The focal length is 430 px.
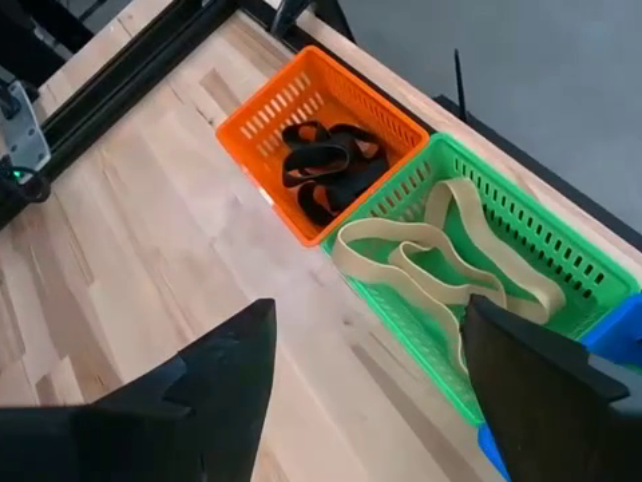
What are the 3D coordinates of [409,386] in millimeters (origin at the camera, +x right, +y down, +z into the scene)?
(60, 98, 293)

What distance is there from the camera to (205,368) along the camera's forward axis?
7.0 centimetres

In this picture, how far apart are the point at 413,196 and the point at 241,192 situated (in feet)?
0.572

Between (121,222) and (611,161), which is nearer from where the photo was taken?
(121,222)

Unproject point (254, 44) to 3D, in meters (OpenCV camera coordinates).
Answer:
(-0.073, -0.216, 0.483)

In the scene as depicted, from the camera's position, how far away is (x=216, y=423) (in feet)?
0.218

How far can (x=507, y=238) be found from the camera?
0.976ft

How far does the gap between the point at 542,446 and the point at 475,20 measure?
164.0cm

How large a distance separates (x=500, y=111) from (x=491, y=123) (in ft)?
0.155

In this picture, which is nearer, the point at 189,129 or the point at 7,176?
the point at 189,129

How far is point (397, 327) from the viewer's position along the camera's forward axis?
253 mm

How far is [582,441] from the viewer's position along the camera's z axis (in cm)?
6.2

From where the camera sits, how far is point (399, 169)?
0.288 meters

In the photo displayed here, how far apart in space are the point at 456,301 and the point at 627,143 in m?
1.135

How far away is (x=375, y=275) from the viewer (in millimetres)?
273

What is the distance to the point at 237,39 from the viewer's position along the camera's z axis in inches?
19.69

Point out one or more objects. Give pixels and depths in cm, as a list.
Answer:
- green basket (558, 261): 26.2 cm
- orange basket (266, 109): 37.9 cm

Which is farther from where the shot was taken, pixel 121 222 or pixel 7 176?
pixel 7 176
